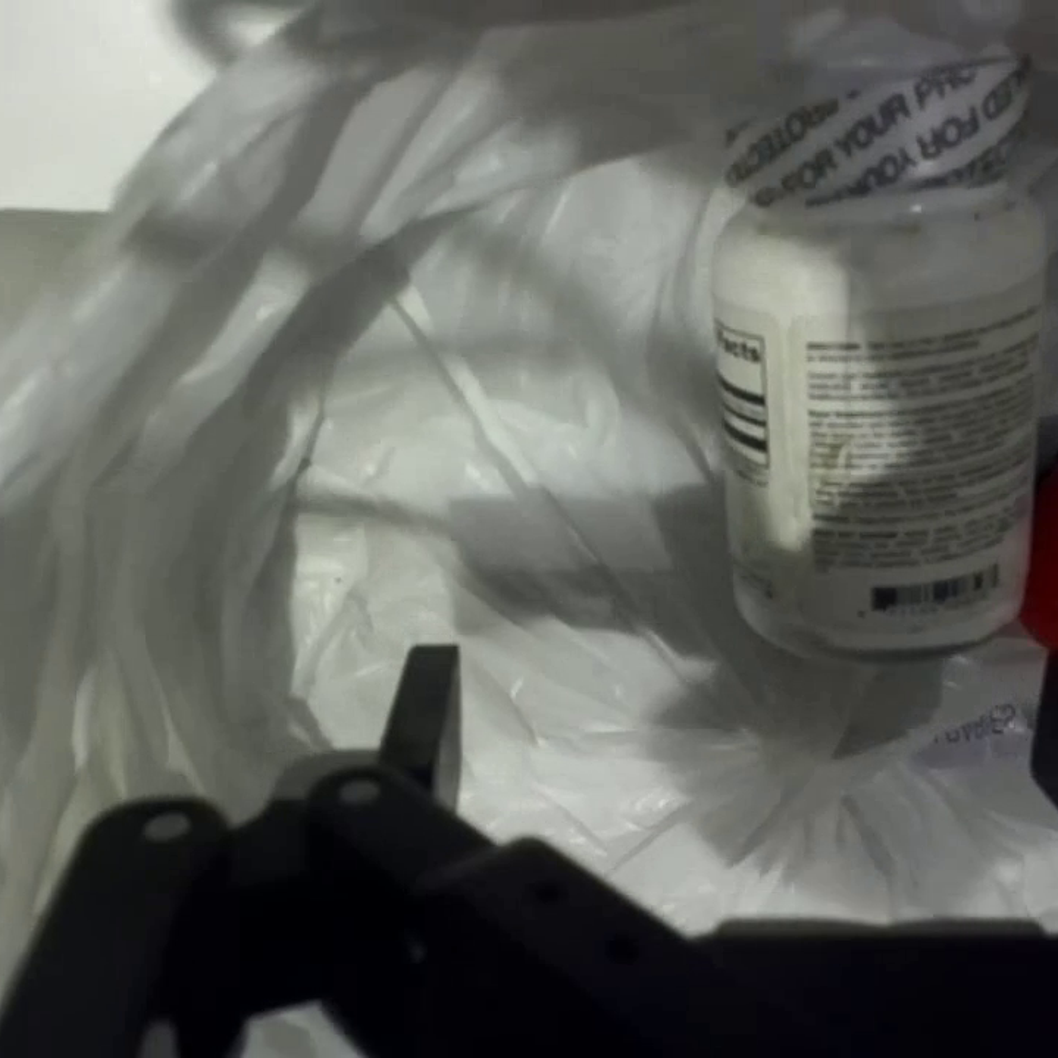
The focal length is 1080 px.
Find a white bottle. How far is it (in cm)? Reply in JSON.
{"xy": [880, 274], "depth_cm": 13.2}
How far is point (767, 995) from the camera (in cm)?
7.7
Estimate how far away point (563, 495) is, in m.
0.19
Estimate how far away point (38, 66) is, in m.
0.17
